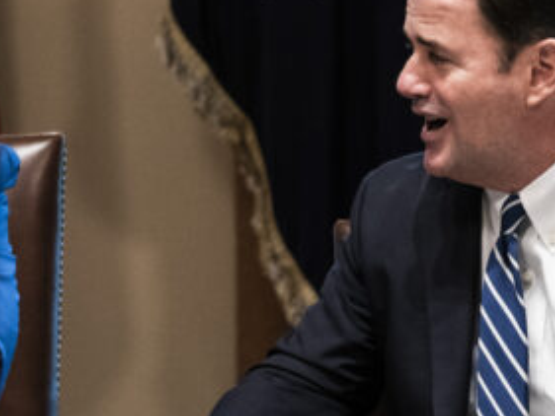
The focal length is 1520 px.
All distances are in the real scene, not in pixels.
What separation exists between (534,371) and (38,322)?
0.71 m

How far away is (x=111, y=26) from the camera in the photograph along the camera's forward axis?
11.1 feet

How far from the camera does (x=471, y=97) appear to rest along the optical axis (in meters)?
1.91

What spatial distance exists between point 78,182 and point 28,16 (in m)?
0.39

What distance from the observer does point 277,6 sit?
3.06m

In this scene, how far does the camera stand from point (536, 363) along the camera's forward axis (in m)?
1.88

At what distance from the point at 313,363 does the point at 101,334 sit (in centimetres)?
159

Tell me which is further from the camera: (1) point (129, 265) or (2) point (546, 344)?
(1) point (129, 265)

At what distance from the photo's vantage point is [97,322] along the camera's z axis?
3.49m

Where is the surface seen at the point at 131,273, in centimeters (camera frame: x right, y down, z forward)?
(-34, 15, 347)

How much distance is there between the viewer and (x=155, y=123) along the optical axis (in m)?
3.42

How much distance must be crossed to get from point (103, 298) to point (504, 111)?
177cm

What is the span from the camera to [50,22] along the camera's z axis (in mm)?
3394

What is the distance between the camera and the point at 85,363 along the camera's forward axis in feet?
11.5

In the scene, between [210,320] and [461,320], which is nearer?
[461,320]

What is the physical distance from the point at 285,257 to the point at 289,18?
0.49 meters

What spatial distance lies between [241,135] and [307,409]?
1285mm

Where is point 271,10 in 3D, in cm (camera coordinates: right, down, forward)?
(-1, -40, 306)

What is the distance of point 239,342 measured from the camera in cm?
330

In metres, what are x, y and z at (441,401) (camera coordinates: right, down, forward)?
(0.20, 0.24, 1.88)

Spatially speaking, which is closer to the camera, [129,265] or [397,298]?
[397,298]
